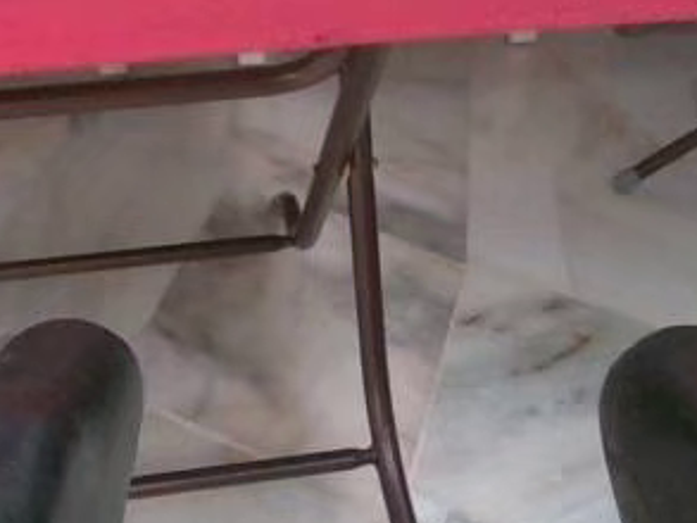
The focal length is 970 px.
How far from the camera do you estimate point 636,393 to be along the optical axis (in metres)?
0.101

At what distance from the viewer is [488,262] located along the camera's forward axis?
1144 millimetres

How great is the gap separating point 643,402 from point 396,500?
0.692 meters

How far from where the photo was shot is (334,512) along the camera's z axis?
89.1cm

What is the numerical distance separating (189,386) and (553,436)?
1.220 feet

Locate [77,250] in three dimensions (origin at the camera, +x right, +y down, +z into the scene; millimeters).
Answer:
(-312, -12, 1101)

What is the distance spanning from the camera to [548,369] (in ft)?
3.402

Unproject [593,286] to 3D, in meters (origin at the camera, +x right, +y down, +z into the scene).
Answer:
(0.279, 0.029, 1.127)

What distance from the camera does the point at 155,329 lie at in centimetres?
103.5

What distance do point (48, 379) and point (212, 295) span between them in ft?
3.279

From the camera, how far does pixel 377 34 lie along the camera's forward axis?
6.52 inches

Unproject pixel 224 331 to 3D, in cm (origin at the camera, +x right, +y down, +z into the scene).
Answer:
(-13.5, 7.6, 104.2)

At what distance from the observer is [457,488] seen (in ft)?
3.028

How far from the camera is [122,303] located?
1059mm

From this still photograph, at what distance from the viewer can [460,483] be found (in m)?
0.926
